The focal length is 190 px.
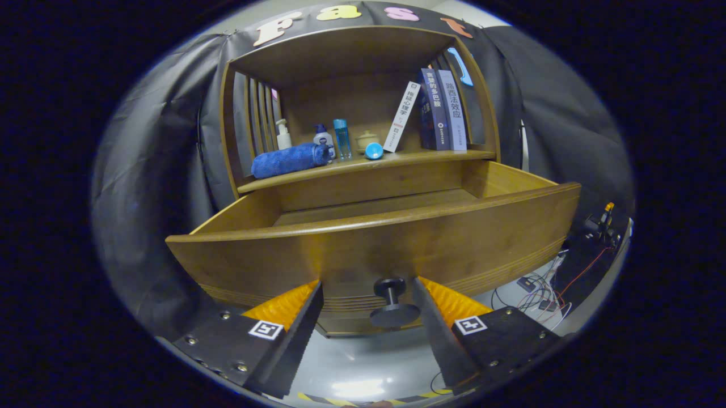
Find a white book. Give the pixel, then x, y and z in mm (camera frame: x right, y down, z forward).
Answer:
[401, 116], at (89, -283, 418)

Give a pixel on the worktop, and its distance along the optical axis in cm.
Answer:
[363,166], 30.1 cm

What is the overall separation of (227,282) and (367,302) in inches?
6.17

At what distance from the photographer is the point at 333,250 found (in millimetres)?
129

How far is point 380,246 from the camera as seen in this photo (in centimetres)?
12.8

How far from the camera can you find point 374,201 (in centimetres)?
45.0

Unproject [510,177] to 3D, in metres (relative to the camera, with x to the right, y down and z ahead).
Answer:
(0.249, -0.068, 0.249)

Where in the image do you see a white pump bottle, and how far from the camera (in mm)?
(282, 135), 480 mm

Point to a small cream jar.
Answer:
[367,139]

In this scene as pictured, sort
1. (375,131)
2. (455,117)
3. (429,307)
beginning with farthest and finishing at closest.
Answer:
(375,131) → (455,117) → (429,307)

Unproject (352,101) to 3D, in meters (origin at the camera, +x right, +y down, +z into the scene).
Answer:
(-0.051, -0.439, 0.535)

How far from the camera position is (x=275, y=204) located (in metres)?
0.429

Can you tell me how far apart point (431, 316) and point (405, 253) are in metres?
0.057

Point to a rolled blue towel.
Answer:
(289,159)

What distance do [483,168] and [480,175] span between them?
2.3 centimetres

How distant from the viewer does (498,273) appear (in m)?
0.153

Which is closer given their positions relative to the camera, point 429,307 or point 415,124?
point 429,307

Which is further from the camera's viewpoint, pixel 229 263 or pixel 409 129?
pixel 409 129

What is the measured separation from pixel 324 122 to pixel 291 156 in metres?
0.315

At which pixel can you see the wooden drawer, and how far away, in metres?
(374,238), 0.125 metres

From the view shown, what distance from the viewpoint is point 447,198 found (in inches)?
15.97

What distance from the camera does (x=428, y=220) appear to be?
12.1 cm

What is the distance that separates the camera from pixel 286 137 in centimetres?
48.9
